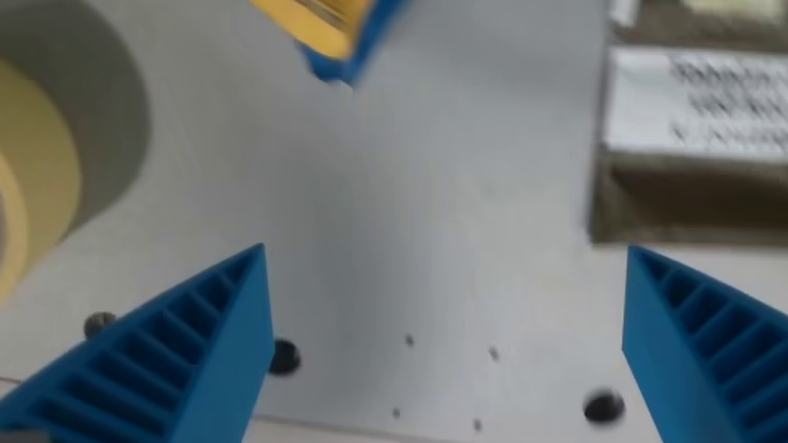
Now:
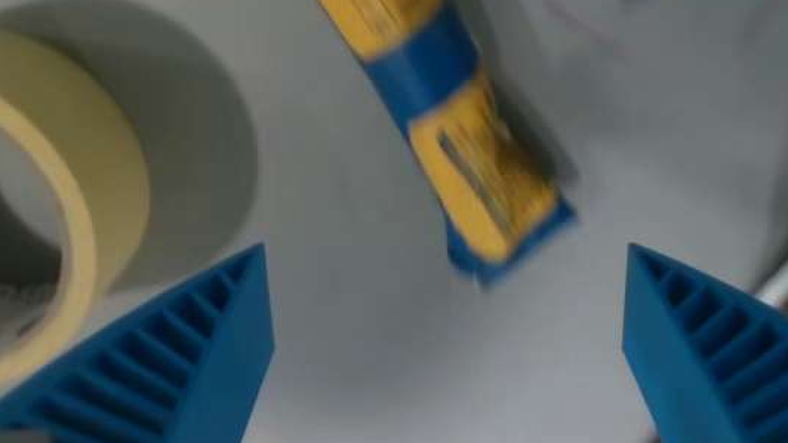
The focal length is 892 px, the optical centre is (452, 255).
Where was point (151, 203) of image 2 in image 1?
[74, 136]
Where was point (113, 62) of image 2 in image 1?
out of view
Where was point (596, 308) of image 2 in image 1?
[479, 77]
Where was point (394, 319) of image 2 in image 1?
[314, 158]
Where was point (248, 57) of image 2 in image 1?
out of view
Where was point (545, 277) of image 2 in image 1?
[422, 67]
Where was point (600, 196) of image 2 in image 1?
out of view
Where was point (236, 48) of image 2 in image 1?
out of view
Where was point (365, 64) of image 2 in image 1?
out of view
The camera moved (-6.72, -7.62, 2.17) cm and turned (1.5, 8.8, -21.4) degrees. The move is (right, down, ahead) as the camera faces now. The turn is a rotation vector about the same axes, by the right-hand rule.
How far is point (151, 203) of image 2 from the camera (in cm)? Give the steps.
Same point in image 1: (74, 136)
Lens distortion: small
With the camera's turn undone = (74, 136) rotated by (-1.5, -8.8, 21.4) degrees = (-21, -14)
Parallax in y = -14 - 203 = -217 px
Pixels from centre = -14 - 255 = -269 px
Depth = (focal length * move down - pixels from centre * move ahead) / parallax = (892 * (-7.62) - (-269) * 2.17) / (-217) = (-6797.04 - (-583.73)) / (-217) = -6213.31 / (-217) = 28.6 cm
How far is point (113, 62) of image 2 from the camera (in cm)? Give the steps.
Same point in image 1: out of view, so can't triangulate
Depth ~ 27.3 cm
